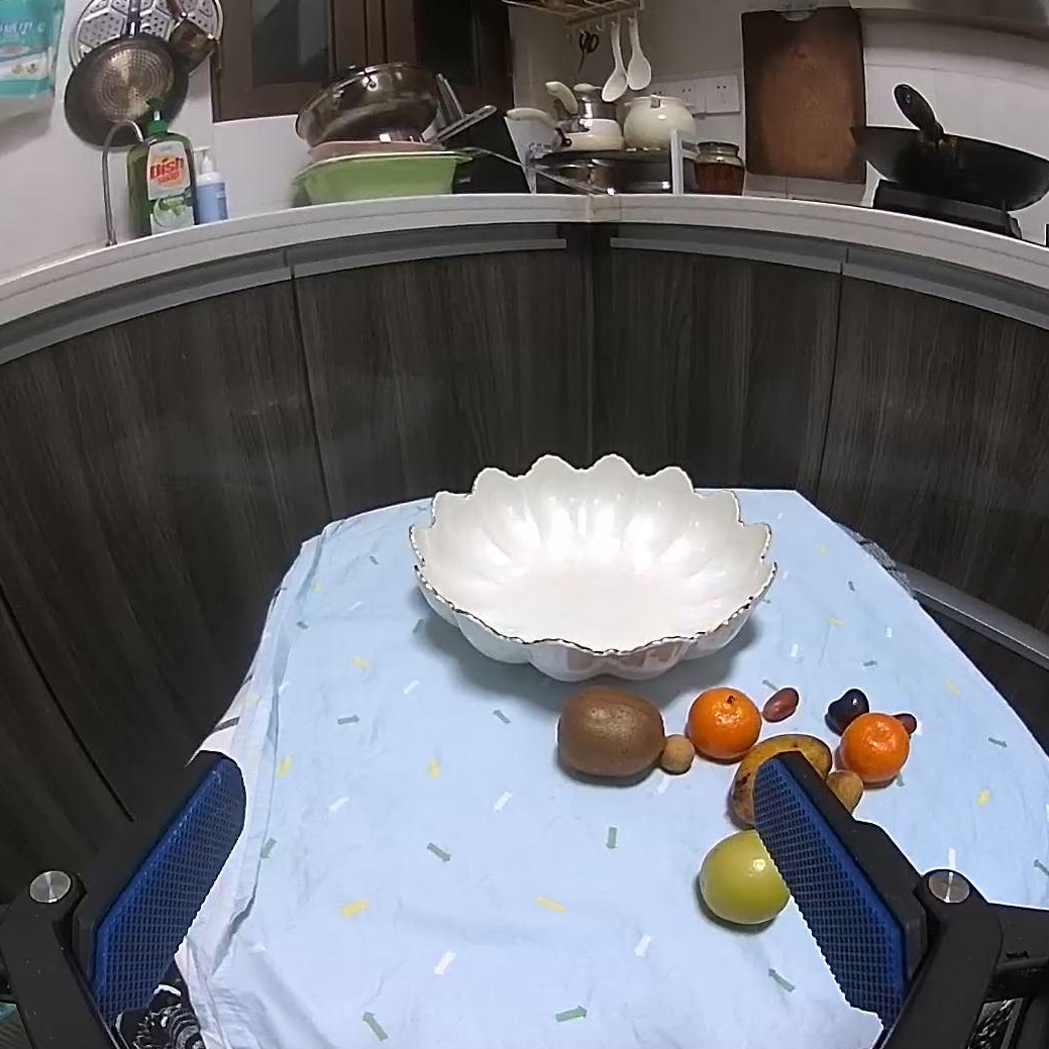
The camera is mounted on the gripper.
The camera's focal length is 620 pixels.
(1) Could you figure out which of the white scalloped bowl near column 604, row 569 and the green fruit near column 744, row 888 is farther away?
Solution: the white scalloped bowl
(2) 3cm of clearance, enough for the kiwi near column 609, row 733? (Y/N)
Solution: N
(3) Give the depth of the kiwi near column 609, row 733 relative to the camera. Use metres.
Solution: around 0.332m
